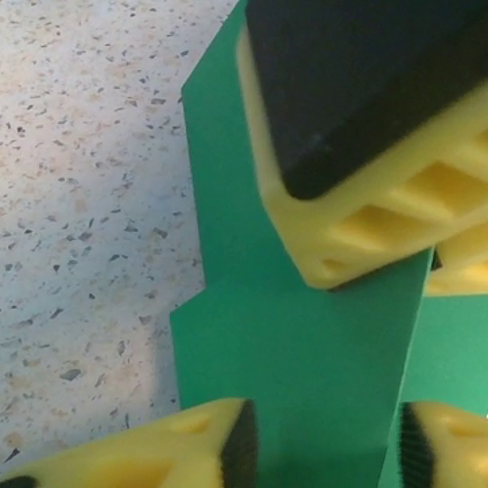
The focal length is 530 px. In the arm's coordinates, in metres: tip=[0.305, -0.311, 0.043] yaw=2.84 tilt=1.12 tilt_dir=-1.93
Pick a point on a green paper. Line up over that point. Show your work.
Green paper: pixel (318, 356)
Spot straight below the gripper: (327, 426)
Error right in the image ≈ -0.002 m
Error up in the image ≈ 0.011 m
Image right, in the arm's axes = (cos(yaw), sin(yaw)) = (cos(2.84), sin(2.84)) = (-0.955, 0.297)
Image up, in the arm's axes = (-sin(yaw), cos(yaw)) = (-0.297, -0.955)
Move = error right * image right + error up * image up = -0.002 * (-0.955, 0.297) + 0.011 * (-0.297, -0.955) = (-0.001, -0.011) m
Goal = tip + move = (0.305, -0.311) + (-0.001, -0.011) = (0.304, -0.322) m
Length of the move = sqrt((-0.001)^2 + (-0.011)^2) = 0.011 m
Lined up before the move (within 0.02 m)? 0.011 < 0.02, so yes
